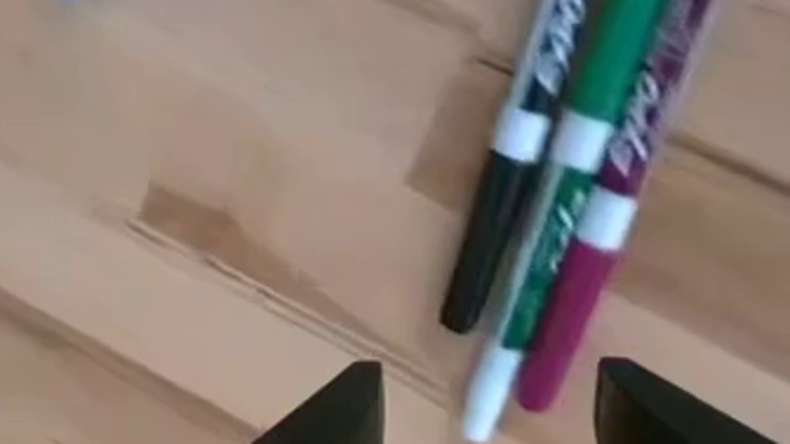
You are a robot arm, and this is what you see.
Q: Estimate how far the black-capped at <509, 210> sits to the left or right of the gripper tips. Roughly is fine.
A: right 1 centimeter
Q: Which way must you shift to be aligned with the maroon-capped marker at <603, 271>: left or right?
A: right
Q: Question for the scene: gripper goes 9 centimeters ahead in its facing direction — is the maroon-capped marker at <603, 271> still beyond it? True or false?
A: false
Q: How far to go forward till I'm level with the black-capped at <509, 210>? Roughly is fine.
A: about 7 centimeters
